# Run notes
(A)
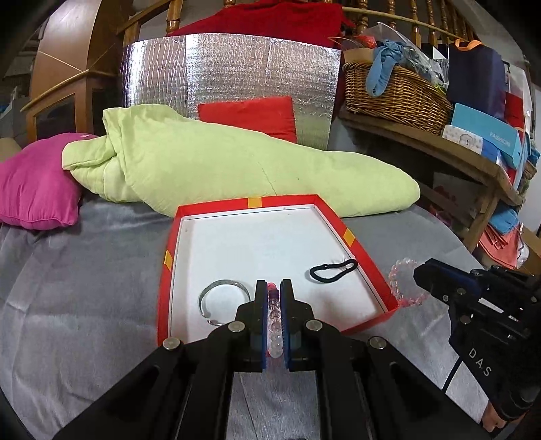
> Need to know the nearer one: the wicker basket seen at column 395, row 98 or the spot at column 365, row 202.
The spot at column 365, row 202 sits closer.
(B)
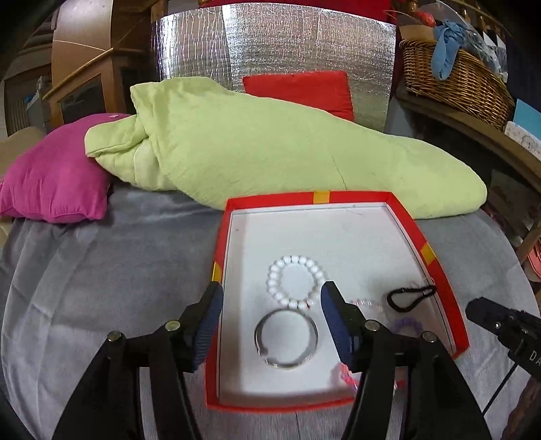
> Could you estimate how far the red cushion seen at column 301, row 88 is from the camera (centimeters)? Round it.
63 cm.
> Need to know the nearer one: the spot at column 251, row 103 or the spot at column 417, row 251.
The spot at column 417, row 251 is the nearer one.
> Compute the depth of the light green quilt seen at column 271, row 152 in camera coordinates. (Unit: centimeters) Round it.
27 cm from the camera.
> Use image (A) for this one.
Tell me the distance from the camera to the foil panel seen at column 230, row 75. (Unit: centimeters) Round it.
That's 69 cm.
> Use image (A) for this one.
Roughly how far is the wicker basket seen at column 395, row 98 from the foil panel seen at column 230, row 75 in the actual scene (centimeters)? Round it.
~66 cm
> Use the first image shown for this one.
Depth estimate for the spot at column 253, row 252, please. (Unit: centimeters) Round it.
About 30 cm.
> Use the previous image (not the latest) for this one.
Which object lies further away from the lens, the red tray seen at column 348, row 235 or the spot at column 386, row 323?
the red tray seen at column 348, row 235
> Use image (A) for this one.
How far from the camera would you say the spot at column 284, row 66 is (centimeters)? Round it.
71 cm from the camera.
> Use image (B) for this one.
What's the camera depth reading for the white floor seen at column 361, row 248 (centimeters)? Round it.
Around 25 cm.
